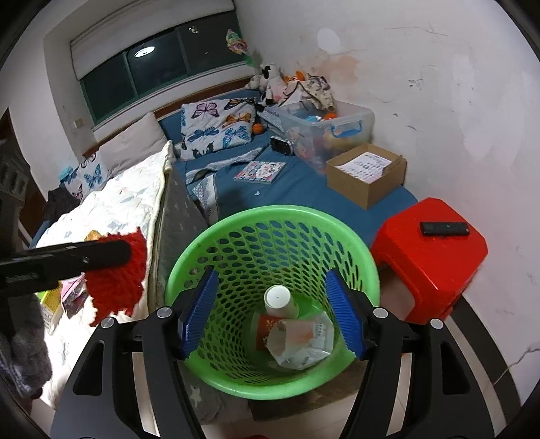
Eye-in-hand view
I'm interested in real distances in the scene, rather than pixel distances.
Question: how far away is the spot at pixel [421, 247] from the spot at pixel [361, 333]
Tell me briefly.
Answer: About 0.462 m.

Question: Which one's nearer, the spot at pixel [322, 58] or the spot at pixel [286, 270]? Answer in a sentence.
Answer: Pretty sure it's the spot at pixel [286, 270].

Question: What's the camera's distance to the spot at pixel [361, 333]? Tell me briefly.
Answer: Maybe 0.065 m.

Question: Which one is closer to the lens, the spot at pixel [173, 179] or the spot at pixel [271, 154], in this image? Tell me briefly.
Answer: The spot at pixel [173, 179], by the look of it.

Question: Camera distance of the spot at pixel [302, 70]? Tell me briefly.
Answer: Close to 1.067 m.

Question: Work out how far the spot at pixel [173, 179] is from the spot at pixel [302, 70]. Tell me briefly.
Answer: Looks like 1.111 m.

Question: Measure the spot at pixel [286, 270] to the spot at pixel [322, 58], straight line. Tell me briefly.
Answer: Straight line: 1.067 m.

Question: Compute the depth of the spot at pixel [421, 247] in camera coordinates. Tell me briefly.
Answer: Maybe 0.397 m.

